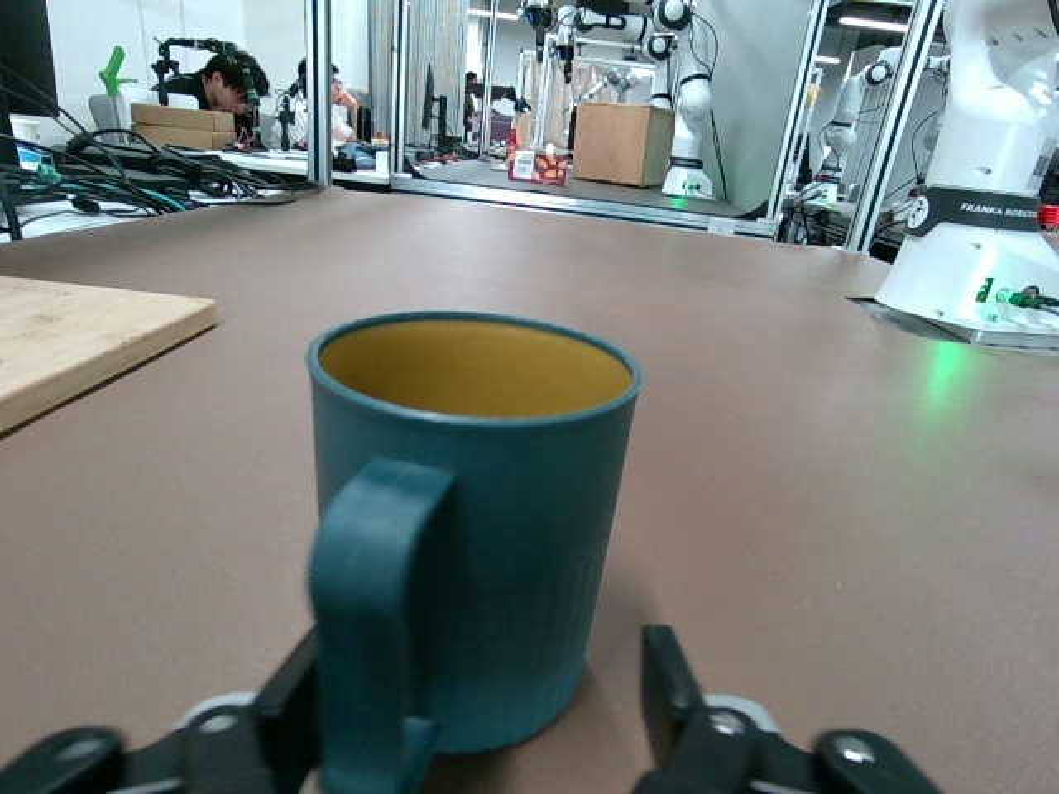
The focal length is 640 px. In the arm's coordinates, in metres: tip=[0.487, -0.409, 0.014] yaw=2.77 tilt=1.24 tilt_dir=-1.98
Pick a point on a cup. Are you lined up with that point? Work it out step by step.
Cup: pixel (498, 498)
Going straight down, the gripper lands at: (488, 712)
Error right in the image ≈ -0.002 m
Error up in the image ≈ -0.018 m (measured parallel to the ground, though from here the point appears above the landing spot)
Image right, in the arm's axes = (cos(yaw), sin(yaw)) = (cos(2.77), sin(2.77)) = (-0.932, 0.363)
Image up, in the arm's axes = (-sin(yaw), cos(yaw)) = (-0.363, -0.932)
Move = error right * image right + error up * image up = -0.002 * (-0.932, 0.363) + (-0.018) * (-0.363, -0.932) = (0.008, 0.016) m
New position = tip + move = (0.487, -0.409) + (0.008, 0.016) = (0.495, -0.393) m
Length of the move = sqrt(0.008^2 + 0.016^2) = 0.018 m
Lined up (within 0.02 m)? 0.018 < 0.02, so yes
